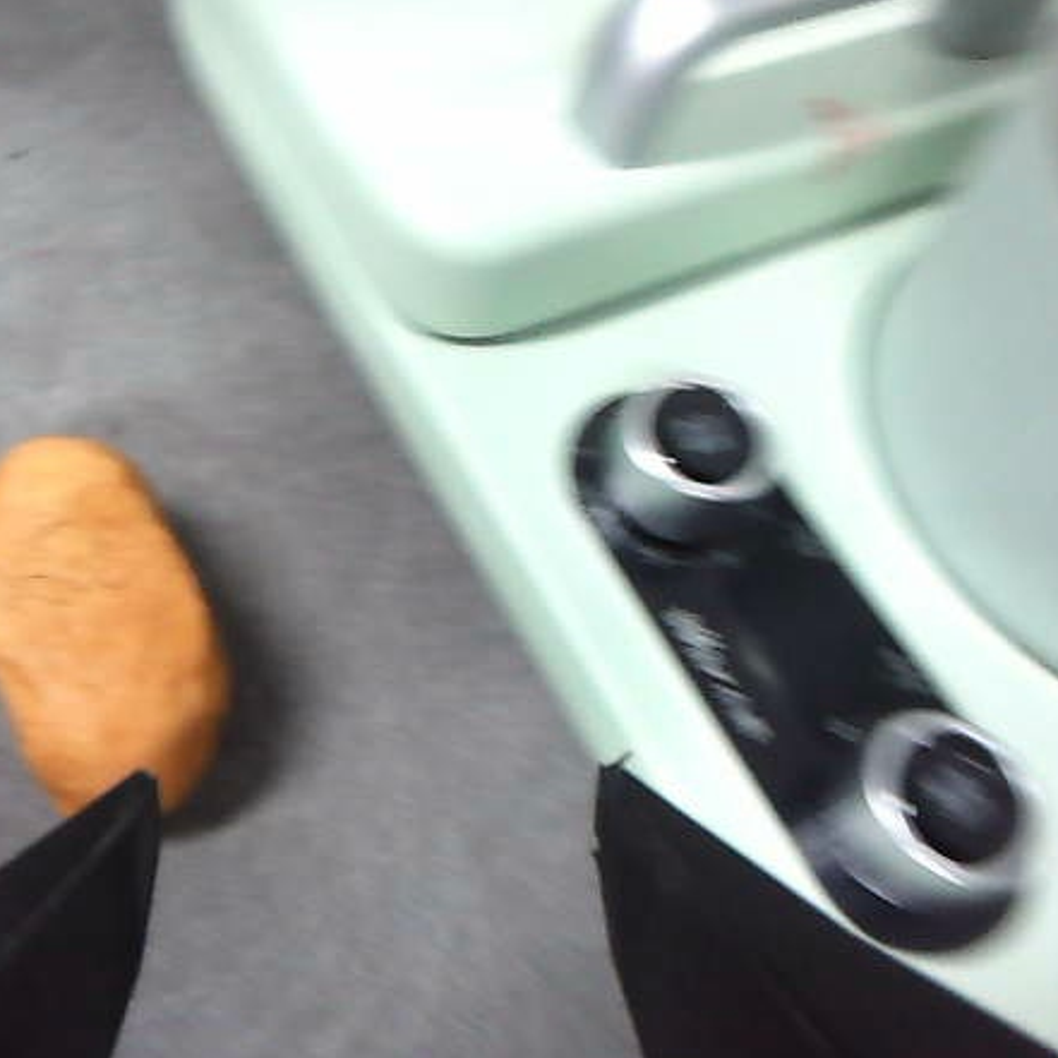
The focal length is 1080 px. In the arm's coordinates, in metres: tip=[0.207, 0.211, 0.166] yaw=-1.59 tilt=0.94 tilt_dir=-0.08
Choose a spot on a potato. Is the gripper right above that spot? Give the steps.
Potato: pixel (87, 620)
Where the gripper would land: (320, 1016)
Gap right in the picture ≈ -0.055 m
Gap up in the picture ≈ 0.071 m
Picture right, in the arm's axes = (cos(yaw), sin(yaw)) = (cos(-1.59), sin(-1.59)) = (-0.019, -1.000)
Picture up, in the arm's axes = (-sin(yaw), cos(yaw)) = (1.000, -0.019)
Move = gap right * picture right + gap up * picture up = -0.055 * (-0.019, -1.000) + 0.071 * (1.000, -0.019) = (0.072, 0.054) m
New position = tip + move = (0.207, 0.211) + (0.072, 0.054) = (0.279, 0.265) m
Distance to move = sqrt(0.072^2 + 0.054^2) = 0.090 m
Lined up (within 0.02 m)? 0.090 >= 0.02, so no
